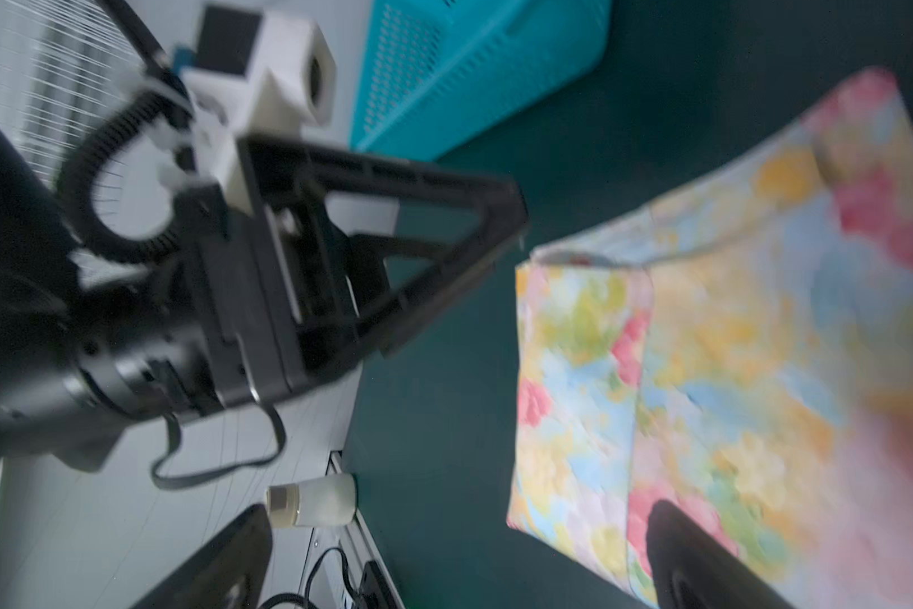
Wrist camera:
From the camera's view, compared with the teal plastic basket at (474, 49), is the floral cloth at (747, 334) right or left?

Right.

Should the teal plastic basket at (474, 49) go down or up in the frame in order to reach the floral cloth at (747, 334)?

Down.

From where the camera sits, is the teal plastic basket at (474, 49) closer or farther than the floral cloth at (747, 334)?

Farther.

